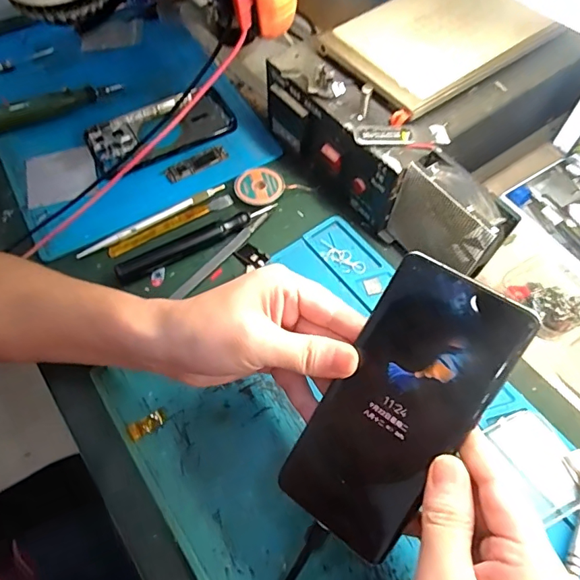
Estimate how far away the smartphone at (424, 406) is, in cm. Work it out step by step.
Edge pixels: (478, 283), (319, 525)
Physical size parallel to the image plane ≈ 15.4 cm
Size in the image = √((478 - 319)² + (525 - 283)²) = 290 px
Focal length ≈ 460 px
Distance from the camera = focal length · physical size / size in the image = 460 · 15.4 / 290 = 24.4 cm
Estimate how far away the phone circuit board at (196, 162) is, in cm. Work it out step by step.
Edge pixels: (165, 177), (225, 150)
Physical size parallel to the image plane ≈ 6.5 cm
Size in the image = √((225 - 165)² + (177 - 150)²) = 66 px
Distance from the camera = focal length · physical size / size in the image = 460 · 6.5 / 66 = 45.3 cm
